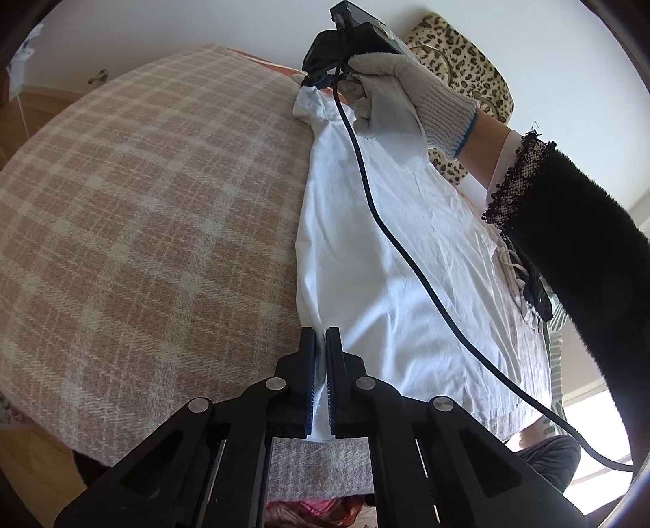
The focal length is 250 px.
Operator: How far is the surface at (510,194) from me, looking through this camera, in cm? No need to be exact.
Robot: 14 cm
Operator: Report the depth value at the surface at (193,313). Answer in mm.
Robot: 116 mm
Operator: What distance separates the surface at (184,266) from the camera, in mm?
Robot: 125 mm
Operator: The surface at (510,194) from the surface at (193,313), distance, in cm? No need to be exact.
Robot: 23 cm
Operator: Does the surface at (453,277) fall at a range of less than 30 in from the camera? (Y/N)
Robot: Y
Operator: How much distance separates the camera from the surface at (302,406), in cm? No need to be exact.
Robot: 7 cm
